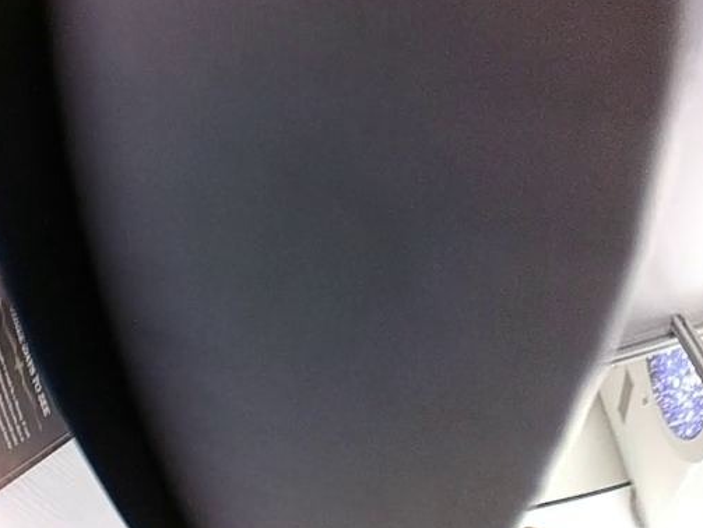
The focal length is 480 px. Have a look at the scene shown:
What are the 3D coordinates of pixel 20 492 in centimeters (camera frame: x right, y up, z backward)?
(-22.8, -16.5, -25.1)

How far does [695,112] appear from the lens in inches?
21.14

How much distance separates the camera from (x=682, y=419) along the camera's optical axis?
277.8 cm

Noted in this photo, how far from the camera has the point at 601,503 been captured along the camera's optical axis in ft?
13.693

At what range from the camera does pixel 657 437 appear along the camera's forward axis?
134.87 inches

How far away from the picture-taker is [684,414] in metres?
2.746

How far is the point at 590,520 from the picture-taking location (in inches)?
160.34

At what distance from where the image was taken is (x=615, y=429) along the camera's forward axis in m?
4.812

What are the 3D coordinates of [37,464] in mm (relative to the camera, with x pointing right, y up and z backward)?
(-222, -149, -270)

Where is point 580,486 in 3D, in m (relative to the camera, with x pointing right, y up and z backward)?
(2.641, -2.529, -4.615)

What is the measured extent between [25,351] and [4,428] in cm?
6.0

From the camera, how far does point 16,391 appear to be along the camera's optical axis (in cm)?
26.5

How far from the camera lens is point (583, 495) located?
4523 millimetres
